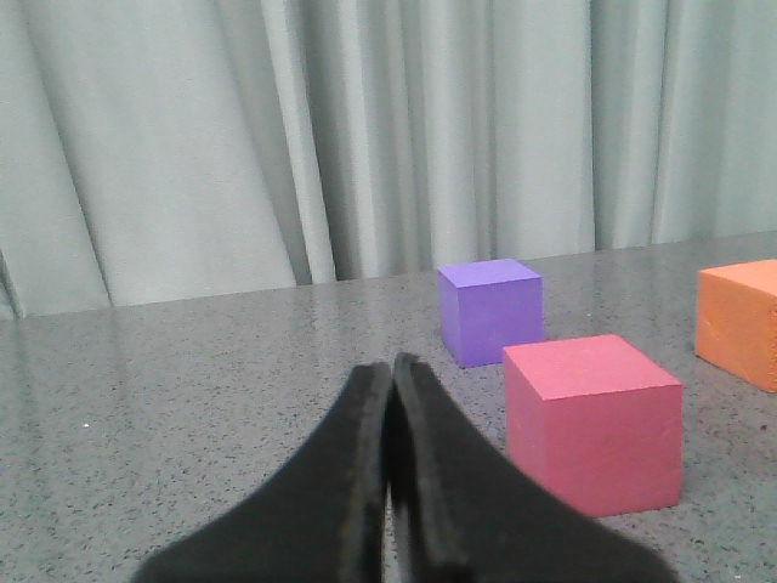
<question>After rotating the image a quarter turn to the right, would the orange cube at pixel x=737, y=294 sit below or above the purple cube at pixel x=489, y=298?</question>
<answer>Below</answer>
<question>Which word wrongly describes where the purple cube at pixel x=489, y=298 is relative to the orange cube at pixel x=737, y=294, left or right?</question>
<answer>Right</answer>
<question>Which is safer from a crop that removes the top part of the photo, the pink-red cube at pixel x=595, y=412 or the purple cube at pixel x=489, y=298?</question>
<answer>The pink-red cube</answer>
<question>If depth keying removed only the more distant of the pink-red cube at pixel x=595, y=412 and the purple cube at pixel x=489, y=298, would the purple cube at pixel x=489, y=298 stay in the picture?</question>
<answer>No</answer>
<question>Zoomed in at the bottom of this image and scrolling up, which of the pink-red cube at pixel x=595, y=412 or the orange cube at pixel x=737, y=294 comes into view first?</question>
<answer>The pink-red cube</answer>
